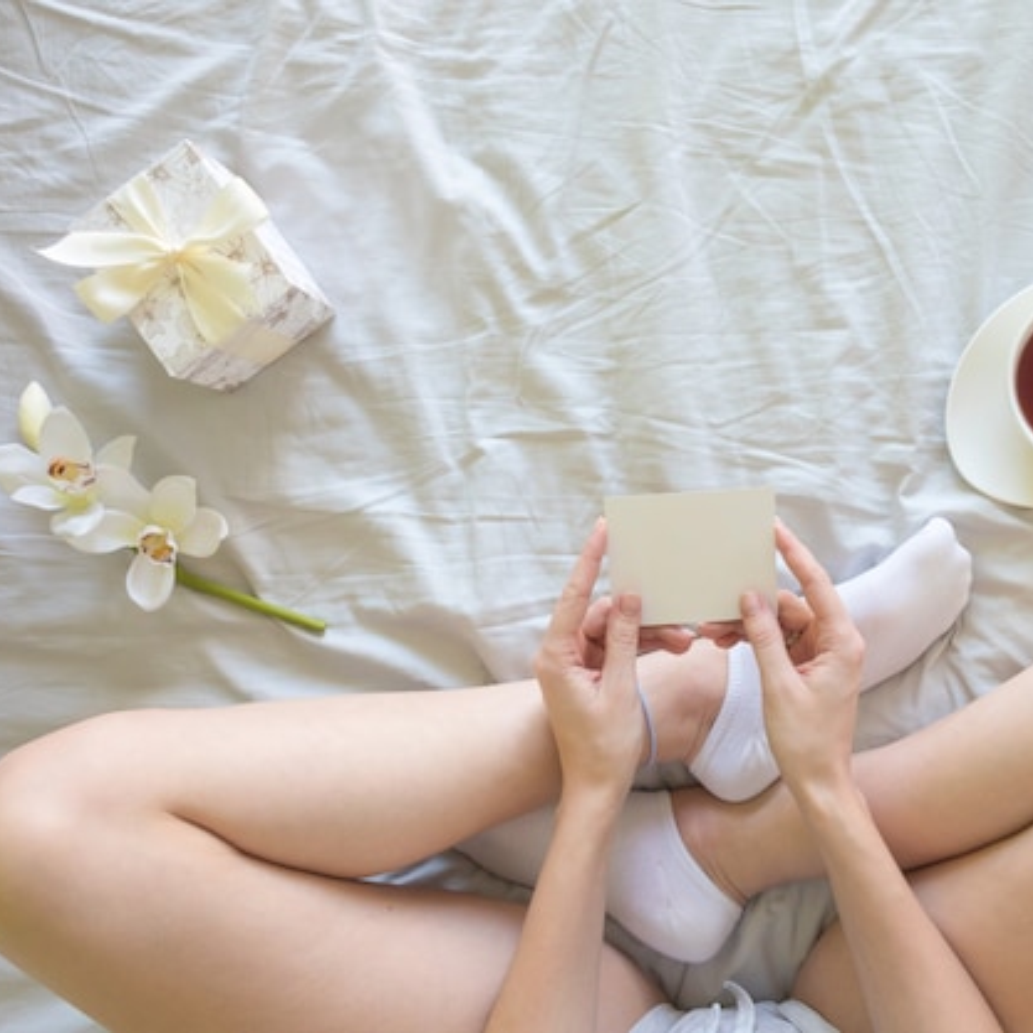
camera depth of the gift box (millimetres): 863
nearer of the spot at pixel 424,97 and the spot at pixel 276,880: spot at pixel 276,880
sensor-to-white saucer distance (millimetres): 913
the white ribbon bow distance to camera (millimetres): 862
